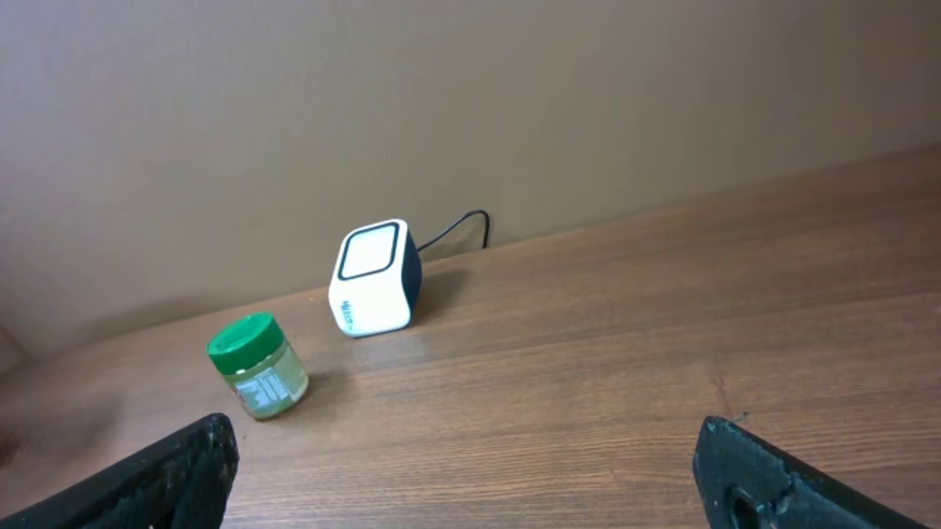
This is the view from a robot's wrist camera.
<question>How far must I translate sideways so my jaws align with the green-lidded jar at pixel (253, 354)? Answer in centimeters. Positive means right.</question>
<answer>-19.3</answer>
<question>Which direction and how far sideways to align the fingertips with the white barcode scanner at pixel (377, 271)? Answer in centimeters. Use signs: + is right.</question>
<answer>-10.0</answer>
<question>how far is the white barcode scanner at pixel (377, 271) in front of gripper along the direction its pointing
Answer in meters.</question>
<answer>0.400</answer>
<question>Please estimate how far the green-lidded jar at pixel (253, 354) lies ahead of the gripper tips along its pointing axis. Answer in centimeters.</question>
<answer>28.1</answer>
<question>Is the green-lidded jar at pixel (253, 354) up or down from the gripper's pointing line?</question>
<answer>down</answer>
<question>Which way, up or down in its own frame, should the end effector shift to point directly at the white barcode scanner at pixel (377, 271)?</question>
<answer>down</answer>
